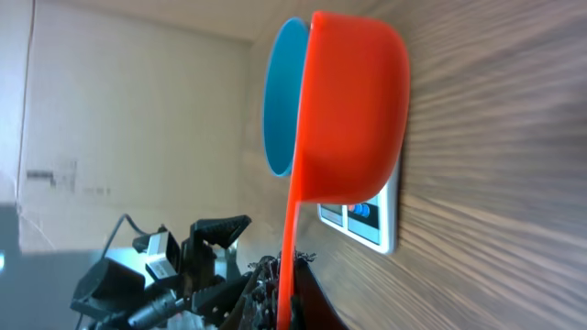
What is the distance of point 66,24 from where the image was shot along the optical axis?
87.3 centimetres

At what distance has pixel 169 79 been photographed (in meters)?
0.990

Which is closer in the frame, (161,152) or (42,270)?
(161,152)

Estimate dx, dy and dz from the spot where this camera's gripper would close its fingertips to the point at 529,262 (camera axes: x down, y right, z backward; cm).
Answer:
(2.5, 14.5, -8.4)

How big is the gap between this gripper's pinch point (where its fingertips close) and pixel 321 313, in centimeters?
3.6

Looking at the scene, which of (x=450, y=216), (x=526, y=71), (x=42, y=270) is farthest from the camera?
(x=42, y=270)

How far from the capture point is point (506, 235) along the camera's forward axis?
0.192 metres

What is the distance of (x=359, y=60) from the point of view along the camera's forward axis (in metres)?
0.093

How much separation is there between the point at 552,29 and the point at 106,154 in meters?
1.119

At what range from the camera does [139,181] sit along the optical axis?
1032mm

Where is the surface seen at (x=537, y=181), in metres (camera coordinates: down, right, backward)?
(0.011, 0.148, -0.177)

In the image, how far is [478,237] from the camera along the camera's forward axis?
21.0 centimetres

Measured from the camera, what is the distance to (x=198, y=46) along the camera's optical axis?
3.256 feet

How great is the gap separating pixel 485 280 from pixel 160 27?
3.479ft

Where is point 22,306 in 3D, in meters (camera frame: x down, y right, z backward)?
(0.635, -1.193, -1.314)

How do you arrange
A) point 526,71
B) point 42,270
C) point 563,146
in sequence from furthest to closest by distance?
point 42,270, point 526,71, point 563,146

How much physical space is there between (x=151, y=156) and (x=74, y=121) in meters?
0.249

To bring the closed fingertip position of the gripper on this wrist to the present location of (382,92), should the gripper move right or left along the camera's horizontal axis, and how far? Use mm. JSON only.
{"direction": "right", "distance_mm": 29}

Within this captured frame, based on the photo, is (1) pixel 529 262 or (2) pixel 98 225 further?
(2) pixel 98 225

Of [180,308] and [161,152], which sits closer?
[180,308]

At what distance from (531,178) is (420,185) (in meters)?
0.092

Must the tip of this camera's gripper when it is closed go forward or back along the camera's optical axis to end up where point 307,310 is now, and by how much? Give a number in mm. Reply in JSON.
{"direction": "back", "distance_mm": 34}

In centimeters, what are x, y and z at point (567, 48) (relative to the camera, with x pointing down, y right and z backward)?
(-6.5, 15.6, -16.7)

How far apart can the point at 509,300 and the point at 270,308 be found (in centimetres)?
20.0

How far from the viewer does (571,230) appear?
160 millimetres

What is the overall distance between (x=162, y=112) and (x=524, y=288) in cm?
103.9

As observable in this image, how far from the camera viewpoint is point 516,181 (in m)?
0.188
